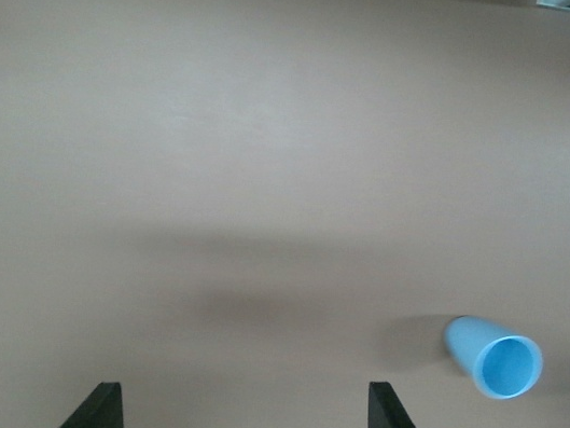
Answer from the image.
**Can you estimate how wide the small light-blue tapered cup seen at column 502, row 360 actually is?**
7.6 centimetres

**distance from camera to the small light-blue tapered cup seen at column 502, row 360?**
54.9 centimetres

